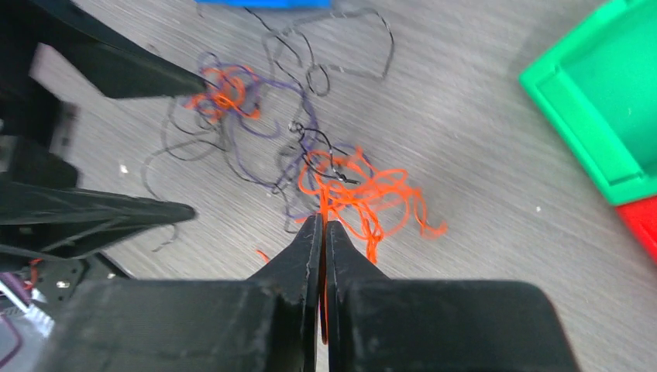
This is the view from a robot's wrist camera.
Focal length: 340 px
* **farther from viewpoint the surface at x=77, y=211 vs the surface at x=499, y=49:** surface at x=499, y=49
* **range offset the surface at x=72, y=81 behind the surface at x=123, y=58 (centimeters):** 22.9
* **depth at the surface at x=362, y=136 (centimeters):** 32.6
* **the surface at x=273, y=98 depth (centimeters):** 35.3
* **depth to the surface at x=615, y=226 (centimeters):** 26.6
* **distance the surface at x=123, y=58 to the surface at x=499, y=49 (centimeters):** 29.5
